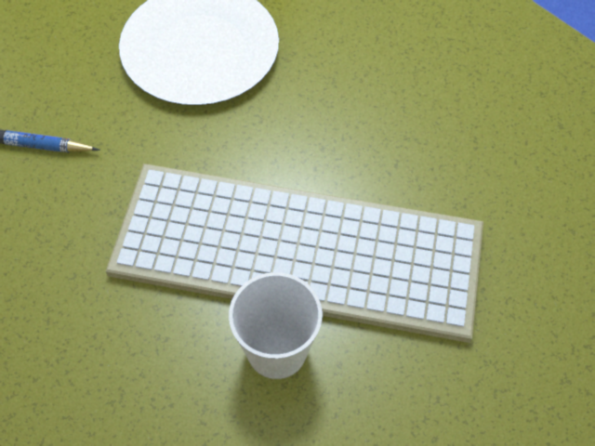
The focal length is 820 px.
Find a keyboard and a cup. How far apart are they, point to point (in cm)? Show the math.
Keyboard: at (304, 242), depth ≈ 81.8 cm
Cup: at (275, 322), depth ≈ 78.5 cm
Gap in the image plane ≈ 8.1 cm
Depth gap = 81.8 − 78.5 = 3.3 cm
Distance = √(gap in the image plane² + depth gap²) = √(8.1² + 3.3²) = 8.7 cm
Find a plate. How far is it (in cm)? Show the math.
Pixel: (198, 48)
Opposite edges: (120, 52), (276, 52)
Span in pixels = 276 − 120 = 156 px
Real span ≈ 17.9 cm
Distance = focal length × real span / span in pixels = 820 × 17.9 / 156 = 94.1 cm
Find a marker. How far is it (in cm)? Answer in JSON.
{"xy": [43, 142], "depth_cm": 88.1}
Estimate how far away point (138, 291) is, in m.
0.81
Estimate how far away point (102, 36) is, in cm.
97.5
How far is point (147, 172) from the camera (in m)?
0.86
